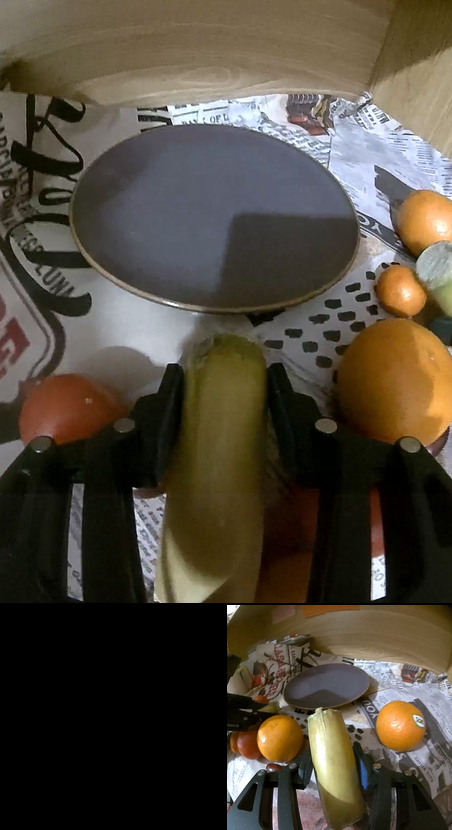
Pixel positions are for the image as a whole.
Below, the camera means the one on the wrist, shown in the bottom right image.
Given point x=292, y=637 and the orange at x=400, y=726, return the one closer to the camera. the orange at x=400, y=726
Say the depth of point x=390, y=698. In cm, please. 19.3 cm
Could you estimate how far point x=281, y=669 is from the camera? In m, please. 0.298 m
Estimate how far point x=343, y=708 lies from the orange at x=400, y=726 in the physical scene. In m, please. 0.106 m
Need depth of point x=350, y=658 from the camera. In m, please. 0.333 m
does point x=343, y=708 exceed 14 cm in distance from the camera yes
